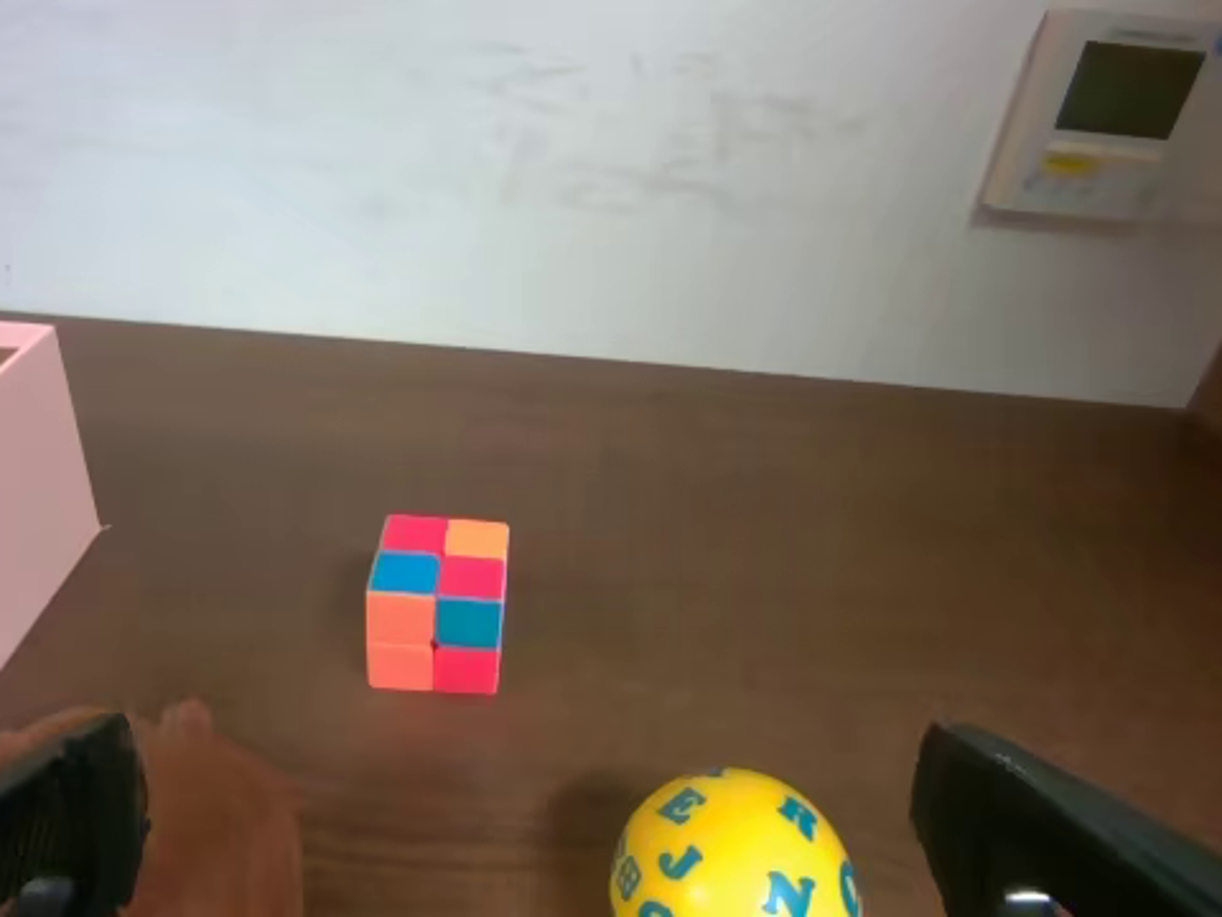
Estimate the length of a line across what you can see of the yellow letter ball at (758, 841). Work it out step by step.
Actual span: about 5.8 cm
Endpoints: (619, 841), (841, 841)
Span in pixels = 841 - 619 = 222 px
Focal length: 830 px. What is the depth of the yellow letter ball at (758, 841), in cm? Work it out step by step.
Distance from the camera = focal length * actual span / span in pixels = 830 * 5.8 / 222 = 21.7 cm
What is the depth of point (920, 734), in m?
0.333
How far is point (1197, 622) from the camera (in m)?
0.417
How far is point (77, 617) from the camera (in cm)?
34.1
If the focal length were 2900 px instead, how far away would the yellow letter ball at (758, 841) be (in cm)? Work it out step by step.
Distance from the camera = focal length * actual span / span in pixels = 2900 * 5.8 / 222 = 75.8 cm
